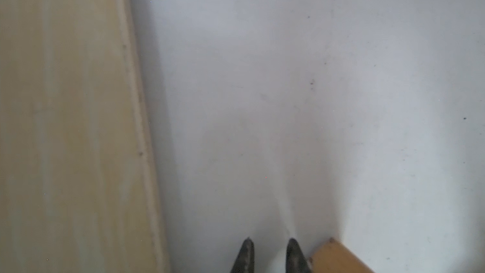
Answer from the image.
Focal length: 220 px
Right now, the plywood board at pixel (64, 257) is seventy-five millimetres from the gripper tips.
